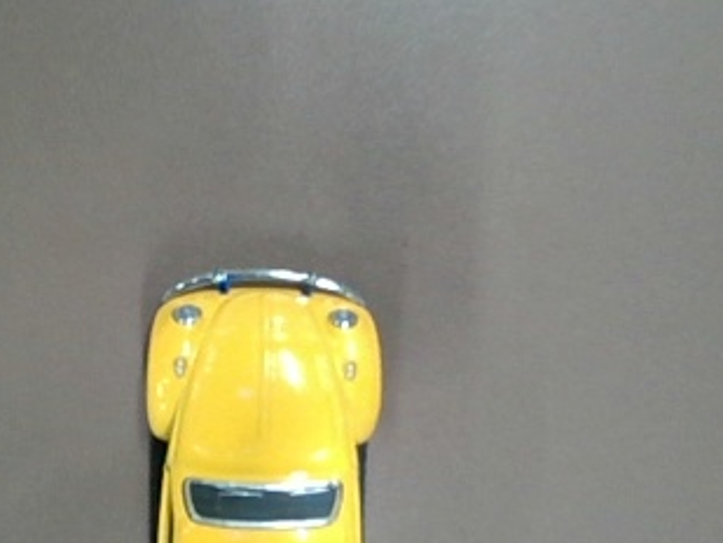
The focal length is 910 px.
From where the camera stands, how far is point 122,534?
191 millimetres

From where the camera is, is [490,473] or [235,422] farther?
[490,473]

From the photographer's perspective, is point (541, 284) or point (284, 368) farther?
point (541, 284)

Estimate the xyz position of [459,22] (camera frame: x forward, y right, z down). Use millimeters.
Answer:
(191, 20, -51)

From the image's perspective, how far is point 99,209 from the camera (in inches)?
7.25

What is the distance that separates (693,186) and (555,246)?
0.033m

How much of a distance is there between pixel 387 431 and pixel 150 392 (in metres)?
0.056

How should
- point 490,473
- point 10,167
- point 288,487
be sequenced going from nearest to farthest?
point 288,487 < point 10,167 < point 490,473

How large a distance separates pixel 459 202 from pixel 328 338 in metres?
0.045

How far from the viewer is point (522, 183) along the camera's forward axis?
19.6cm

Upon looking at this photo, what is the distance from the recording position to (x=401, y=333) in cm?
19.6

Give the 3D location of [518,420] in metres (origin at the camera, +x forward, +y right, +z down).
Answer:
(0.201, 0.034, 0.033)

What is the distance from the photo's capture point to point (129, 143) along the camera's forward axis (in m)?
0.184

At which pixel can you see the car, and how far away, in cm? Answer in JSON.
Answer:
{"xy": [260, 532], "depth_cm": 15.6}

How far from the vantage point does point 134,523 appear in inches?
7.51

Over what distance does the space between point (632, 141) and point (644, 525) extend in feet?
0.279

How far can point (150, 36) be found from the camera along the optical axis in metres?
0.182

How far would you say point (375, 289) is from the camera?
0.636 feet
